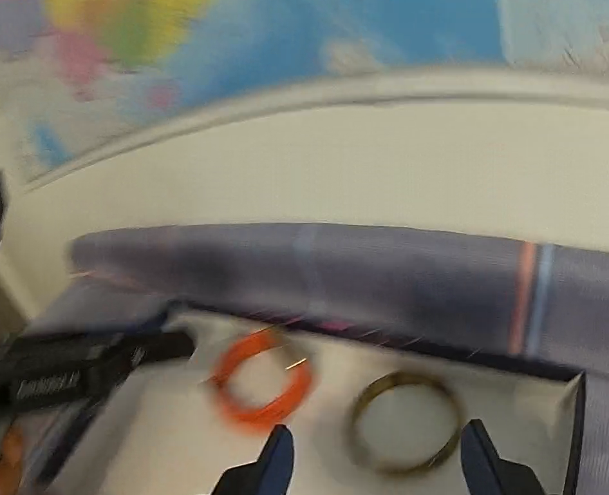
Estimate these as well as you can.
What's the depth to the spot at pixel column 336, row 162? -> Looks like 27.9 centimeters.
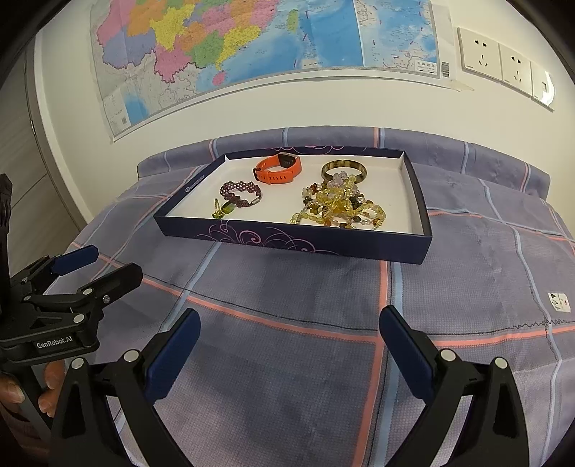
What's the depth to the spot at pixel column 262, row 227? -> Looks like 18.8 centimeters.
